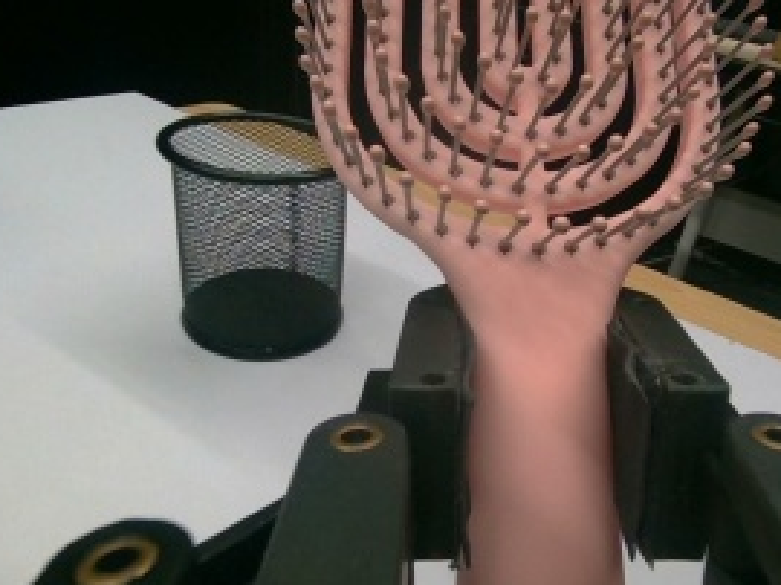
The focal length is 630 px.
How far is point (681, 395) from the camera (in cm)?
7.3
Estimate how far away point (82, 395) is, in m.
0.27
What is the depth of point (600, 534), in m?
0.09
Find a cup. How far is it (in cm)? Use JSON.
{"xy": [258, 186], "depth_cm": 26.4}
